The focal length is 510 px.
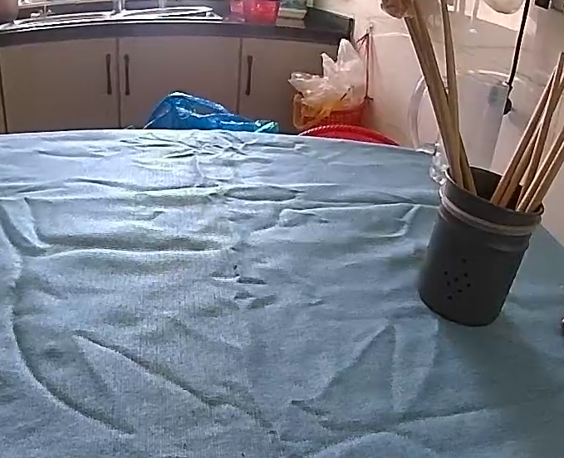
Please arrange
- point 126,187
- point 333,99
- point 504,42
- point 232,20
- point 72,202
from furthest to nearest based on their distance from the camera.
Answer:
point 232,20, point 333,99, point 504,42, point 126,187, point 72,202

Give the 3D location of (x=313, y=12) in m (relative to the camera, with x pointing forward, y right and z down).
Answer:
(1.821, 0.149, -0.826)

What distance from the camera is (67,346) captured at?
28.4 cm

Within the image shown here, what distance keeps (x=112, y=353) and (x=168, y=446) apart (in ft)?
0.257

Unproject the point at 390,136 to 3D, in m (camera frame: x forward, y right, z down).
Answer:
(1.300, 0.286, -0.245)

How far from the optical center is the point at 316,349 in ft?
1.054

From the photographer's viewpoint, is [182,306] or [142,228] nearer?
[182,306]

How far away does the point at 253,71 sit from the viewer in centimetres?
153.5

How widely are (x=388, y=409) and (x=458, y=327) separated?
11.6 centimetres

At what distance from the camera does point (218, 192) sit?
1.665 feet

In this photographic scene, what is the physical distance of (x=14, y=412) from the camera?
231mm

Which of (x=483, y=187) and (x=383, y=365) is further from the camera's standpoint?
(x=483, y=187)

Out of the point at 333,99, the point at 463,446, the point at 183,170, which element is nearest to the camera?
the point at 463,446

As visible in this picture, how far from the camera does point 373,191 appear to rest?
0.568 m

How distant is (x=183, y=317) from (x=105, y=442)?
0.114 meters

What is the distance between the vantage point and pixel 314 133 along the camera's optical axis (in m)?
1.105

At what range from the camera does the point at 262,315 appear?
0.344m

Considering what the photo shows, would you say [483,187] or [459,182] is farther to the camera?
[483,187]

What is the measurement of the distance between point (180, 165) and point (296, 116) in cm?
88.8

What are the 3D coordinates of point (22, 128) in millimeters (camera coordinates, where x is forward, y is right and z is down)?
(1438, -791, -347)

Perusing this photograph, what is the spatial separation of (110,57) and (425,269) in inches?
51.47

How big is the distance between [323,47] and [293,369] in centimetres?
141.4

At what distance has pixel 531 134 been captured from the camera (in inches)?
15.05
